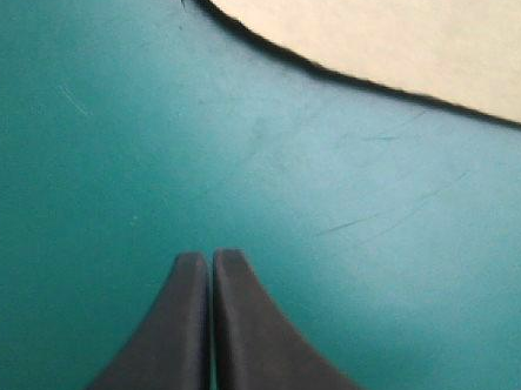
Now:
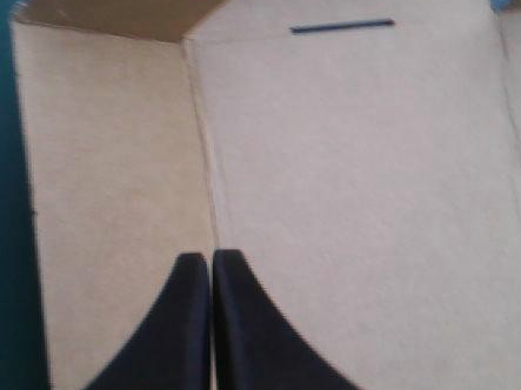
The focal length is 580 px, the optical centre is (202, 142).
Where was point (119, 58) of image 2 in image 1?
out of view
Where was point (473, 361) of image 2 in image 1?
out of view
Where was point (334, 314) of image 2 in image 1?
out of view
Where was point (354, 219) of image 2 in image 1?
out of view
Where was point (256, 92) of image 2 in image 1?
out of view
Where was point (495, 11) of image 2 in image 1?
out of view
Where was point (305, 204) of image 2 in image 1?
out of view
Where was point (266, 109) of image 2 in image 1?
out of view
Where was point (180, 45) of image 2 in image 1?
out of view
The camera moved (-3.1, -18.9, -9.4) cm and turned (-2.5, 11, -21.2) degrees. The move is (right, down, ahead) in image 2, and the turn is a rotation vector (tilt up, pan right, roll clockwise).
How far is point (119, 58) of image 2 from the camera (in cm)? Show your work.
In image 1: out of view, so can't triangulate
Depth ≈ 29.0 cm
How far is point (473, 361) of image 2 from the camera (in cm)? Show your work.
In image 1: out of view, so can't triangulate
Depth ≈ 31.6 cm
